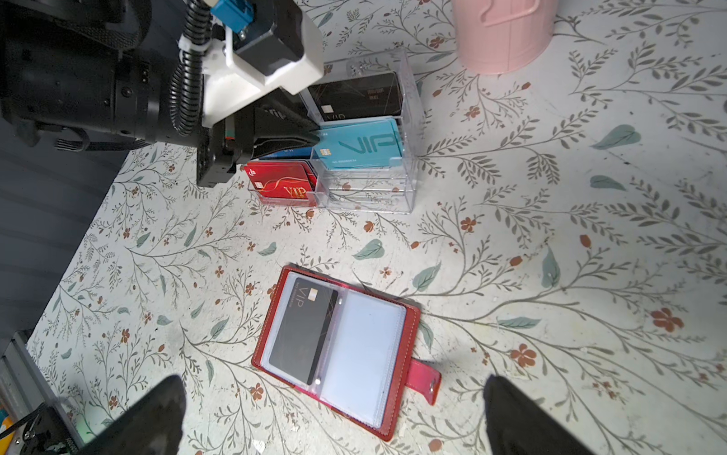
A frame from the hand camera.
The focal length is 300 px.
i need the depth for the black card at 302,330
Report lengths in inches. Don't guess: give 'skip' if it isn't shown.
~12 in

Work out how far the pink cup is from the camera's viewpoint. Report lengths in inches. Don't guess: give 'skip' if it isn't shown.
~10 in

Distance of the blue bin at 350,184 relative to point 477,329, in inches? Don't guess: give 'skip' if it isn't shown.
skip

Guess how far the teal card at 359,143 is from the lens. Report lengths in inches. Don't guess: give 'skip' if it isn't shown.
~11 in

